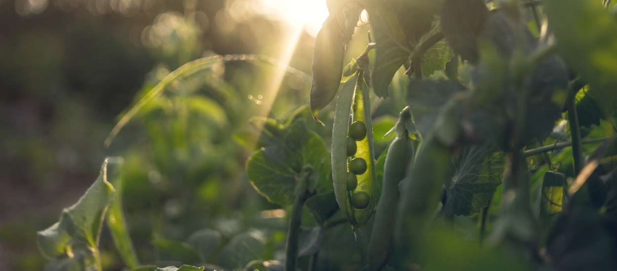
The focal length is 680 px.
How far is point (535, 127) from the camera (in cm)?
25.9
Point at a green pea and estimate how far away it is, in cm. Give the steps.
Position in the image: (362, 155)
Edges: (356, 71), (356, 226)
Size in pixels = 226 − 71 = 155 px
Actual size ≈ 7.8 cm
Distance from the camera = focal length × actual size / size in pixels = 680 × 7.8 / 155 = 34.2 cm
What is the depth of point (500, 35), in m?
0.261
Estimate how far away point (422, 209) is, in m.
0.248
